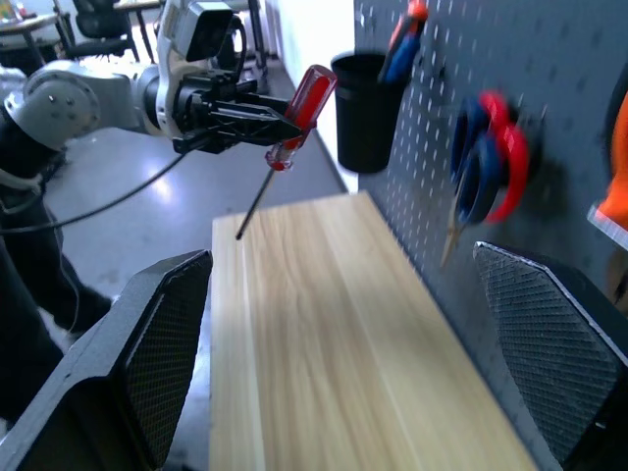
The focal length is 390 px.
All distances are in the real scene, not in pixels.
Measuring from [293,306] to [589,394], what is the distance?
17.92 inches

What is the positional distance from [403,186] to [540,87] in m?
0.309

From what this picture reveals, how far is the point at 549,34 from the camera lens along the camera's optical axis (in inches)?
9.44

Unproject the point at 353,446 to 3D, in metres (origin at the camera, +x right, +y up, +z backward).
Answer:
(0.041, -0.197, -0.358)

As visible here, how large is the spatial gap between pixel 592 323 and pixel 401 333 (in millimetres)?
409

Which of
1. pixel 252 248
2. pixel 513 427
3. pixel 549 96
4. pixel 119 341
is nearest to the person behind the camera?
pixel 119 341

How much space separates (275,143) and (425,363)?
28.2 centimetres

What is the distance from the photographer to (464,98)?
347 mm

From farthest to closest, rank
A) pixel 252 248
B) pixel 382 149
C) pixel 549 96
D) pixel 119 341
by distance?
pixel 252 248
pixel 382 149
pixel 549 96
pixel 119 341

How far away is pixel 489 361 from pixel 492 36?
306 millimetres

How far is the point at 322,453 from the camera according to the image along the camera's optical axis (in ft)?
1.171

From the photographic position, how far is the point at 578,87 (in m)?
0.227

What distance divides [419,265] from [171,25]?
0.410 metres

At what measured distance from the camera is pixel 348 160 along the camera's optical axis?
1.496 ft

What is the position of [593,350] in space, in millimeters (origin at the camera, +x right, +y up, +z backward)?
(46, -19, -62)

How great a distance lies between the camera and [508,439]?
0.347 m

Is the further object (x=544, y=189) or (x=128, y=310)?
(x=544, y=189)

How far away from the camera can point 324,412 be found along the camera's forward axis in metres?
0.388

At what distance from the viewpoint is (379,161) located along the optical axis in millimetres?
448

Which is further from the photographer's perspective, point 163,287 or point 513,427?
point 513,427

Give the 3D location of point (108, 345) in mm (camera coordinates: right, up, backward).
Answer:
(-32, -18, -62)

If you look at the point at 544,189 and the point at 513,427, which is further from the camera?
the point at 513,427

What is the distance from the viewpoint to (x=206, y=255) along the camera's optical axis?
0.101 metres
